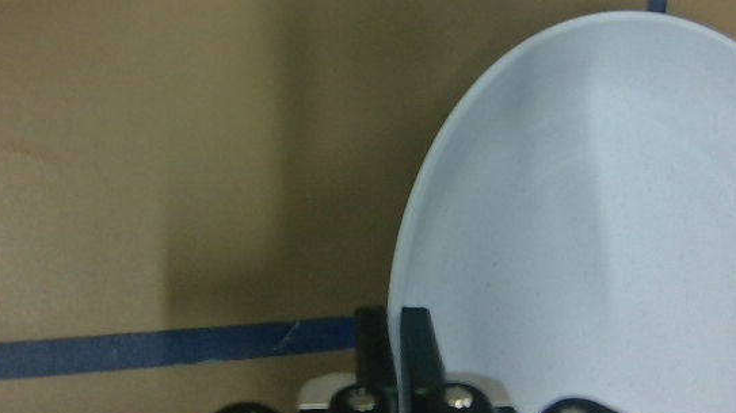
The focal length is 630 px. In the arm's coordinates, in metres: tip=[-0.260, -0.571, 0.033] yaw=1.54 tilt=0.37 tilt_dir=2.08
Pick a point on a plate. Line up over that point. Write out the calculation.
Plate: pixel (584, 248)
Spot straight below the gripper: (349, 317)
Offset right in the image ≈ 0.085 m
Offset up in the image ≈ 0.017 m
Image right, in the arm's axes = (cos(yaw), sin(yaw)) = (cos(1.54), sin(1.54)) = (0.031, 1.000)
Image up, in the arm's axes = (-sin(yaw), cos(yaw)) = (-1.000, 0.031)
Move = offset right × image right + offset up × image up = 0.085 × (0.031, 1.000) + 0.017 × (-1.000, 0.031) = (-0.014, 0.086) m
Target = tip + move = (-0.260, -0.571) + (-0.014, 0.086) = (-0.274, -0.485) m
Length of the move = √((-0.014)² + 0.086²) = 0.087 m
Lined up before moving (within 0.02 m)? 0.087 ≥ 0.02, so no
